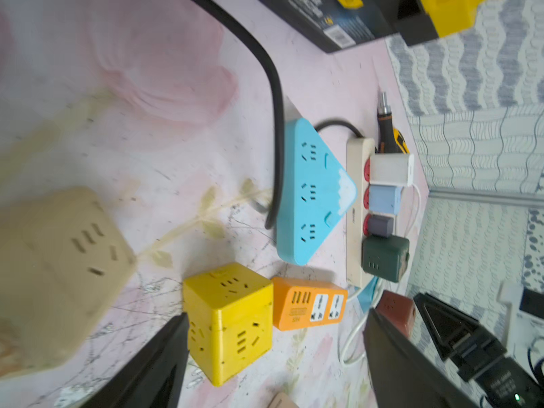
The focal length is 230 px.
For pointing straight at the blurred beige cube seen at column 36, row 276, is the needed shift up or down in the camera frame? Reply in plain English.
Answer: Up, in its own frame.
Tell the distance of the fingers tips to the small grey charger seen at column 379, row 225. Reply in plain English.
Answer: Distance is 0.337 meters.
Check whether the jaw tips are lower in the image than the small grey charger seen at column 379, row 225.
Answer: Yes.
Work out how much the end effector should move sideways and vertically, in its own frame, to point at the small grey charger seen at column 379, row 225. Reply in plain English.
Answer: It's 0.172 meters right and 0.124 meters down.
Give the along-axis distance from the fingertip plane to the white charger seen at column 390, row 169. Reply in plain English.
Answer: Looks like 0.275 meters.
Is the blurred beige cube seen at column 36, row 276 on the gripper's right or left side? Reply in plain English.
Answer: I'm going with left.
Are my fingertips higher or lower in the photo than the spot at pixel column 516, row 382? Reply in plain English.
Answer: The fingertips are higher in the photo.
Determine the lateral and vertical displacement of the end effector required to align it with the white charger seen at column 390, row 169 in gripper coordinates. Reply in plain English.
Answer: Go 0.177 meters right and 0.036 meters down.
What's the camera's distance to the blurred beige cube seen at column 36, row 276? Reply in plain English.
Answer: Estimated at 0.088 meters.
